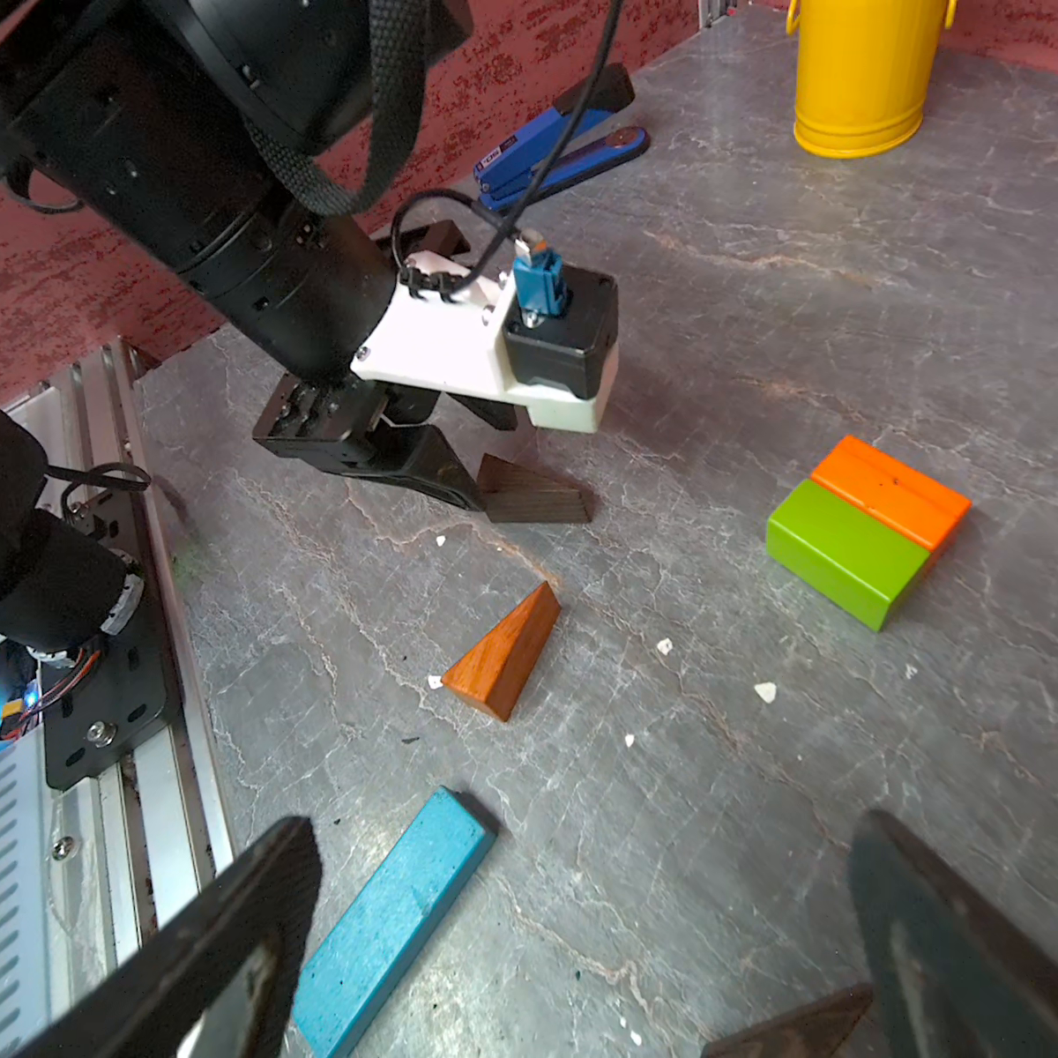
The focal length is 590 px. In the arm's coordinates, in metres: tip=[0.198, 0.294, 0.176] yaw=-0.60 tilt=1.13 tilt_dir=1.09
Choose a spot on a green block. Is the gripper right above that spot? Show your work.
Green block: at (834, 545)
Spot straight below the gripper: (680, 940)
Offset right in the picture ≈ 0.082 m
Offset up in the picture ≈ 0.130 m
Picture right, in the arm's axes = (cos(yaw), sin(yaw)) = (cos(-0.60), sin(-0.60)) = (0.825, -0.565)
Picture up, in the arm's axes = (-sin(yaw), cos(yaw)) = (0.565, 0.825)
Move = offset right × picture right + offset up × picture up = 0.082 × (0.825, -0.565) + 0.130 × (0.565, 0.825) = (0.141, 0.061) m
Target = tip + move = (0.198, 0.294) + (0.141, 0.061) = (0.339, 0.355) m
Distance to move = √(0.141² + 0.061²) = 0.154 m
Lined up (within 0.02 m)? 0.154 ≥ 0.02, so no
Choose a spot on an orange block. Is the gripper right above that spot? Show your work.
Orange block: at (922, 509)
Spot straight below the gripper: (680, 940)
Offset right in the picture ≈ 0.121 m
Offset up in the picture ≈ 0.142 m
Picture right, in the arm's axes = (cos(yaw), sin(yaw)) = (cos(-0.60), sin(-0.60)) = (0.825, -0.565)
Picture up, in the arm's axes = (-sin(yaw), cos(yaw)) = (0.565, 0.825)
Move = offset right × picture right + offset up × picture up = 0.121 × (0.825, -0.565) + 0.142 × (0.565, 0.825) = (0.180, 0.049) m
Target = tip + move = (0.198, 0.294) + (0.180, 0.049) = (0.378, 0.343) m
Distance to move = √(0.180² + 0.049²) = 0.187 m
Lined up (within 0.02 m)? 0.187 ≥ 0.02, so no
